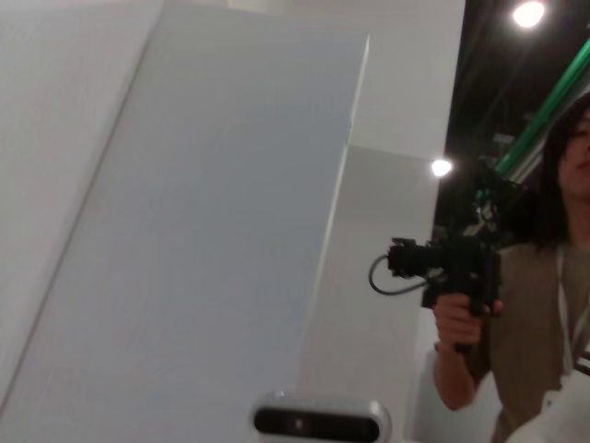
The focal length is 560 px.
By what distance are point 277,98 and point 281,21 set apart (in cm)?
15.7

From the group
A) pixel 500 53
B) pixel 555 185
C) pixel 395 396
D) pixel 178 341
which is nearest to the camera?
pixel 178 341

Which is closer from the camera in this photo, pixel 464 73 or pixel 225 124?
pixel 225 124

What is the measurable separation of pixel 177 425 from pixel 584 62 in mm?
3328

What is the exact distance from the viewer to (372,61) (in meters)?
2.128

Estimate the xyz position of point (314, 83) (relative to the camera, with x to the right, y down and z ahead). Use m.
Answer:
(0.042, -0.229, 0.916)

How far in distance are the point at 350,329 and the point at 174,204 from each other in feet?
3.453

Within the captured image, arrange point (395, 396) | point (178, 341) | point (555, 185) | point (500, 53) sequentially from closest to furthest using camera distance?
point (178, 341) → point (555, 185) → point (395, 396) → point (500, 53)

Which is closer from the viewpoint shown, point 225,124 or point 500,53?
point 225,124

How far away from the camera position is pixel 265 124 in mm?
885

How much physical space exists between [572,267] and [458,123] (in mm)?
4041

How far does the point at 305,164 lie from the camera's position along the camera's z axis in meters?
0.856

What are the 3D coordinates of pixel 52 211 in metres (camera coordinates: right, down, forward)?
(-0.317, -0.016, 0.760)

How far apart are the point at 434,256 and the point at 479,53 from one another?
3650mm

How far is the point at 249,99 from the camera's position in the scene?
2.963 feet

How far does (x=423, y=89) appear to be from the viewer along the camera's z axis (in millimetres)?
2077

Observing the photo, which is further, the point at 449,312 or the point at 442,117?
the point at 442,117

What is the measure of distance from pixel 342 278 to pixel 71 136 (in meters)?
1.183

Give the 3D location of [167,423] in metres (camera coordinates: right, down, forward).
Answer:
(-0.154, 0.252, 0.716)

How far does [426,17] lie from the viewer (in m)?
2.203

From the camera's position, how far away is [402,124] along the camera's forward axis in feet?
6.644

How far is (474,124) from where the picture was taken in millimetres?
4725

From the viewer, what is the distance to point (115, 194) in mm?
836
